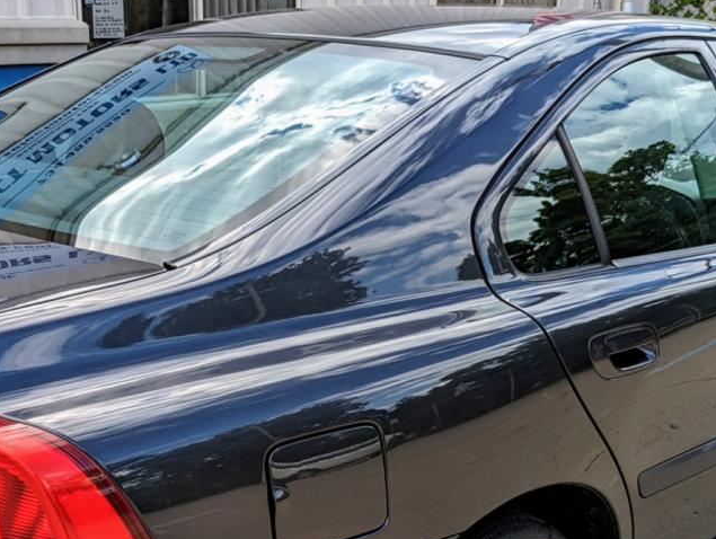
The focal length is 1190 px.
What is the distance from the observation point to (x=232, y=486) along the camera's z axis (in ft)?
5.63

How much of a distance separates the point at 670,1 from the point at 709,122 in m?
12.2

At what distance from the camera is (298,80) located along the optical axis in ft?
8.53

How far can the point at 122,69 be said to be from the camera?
9.56ft

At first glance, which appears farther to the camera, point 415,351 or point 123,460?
point 415,351

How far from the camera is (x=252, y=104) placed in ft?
8.34

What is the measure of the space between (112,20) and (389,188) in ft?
17.6

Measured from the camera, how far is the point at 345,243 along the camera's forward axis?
2.11 meters

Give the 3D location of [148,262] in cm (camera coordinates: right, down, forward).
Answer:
(-36, -1, 206)

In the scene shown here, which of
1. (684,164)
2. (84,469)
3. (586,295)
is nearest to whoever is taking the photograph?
(84,469)

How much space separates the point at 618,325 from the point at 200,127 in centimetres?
95

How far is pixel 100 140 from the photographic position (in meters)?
2.58

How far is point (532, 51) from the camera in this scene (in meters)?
2.62

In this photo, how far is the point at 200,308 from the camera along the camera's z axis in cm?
191

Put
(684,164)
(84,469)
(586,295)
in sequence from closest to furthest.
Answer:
(84,469), (586,295), (684,164)

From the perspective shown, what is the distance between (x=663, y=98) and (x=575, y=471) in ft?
3.37

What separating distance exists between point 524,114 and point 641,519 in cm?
92

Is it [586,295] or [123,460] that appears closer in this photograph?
[123,460]

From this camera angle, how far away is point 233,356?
1.85 m

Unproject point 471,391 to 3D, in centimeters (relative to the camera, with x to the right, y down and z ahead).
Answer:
(20, 22, 208)

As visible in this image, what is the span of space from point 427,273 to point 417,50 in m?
0.69

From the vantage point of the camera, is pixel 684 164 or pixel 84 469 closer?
pixel 84 469

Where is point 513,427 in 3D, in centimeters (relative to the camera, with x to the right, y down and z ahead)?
(28, 29, 215)
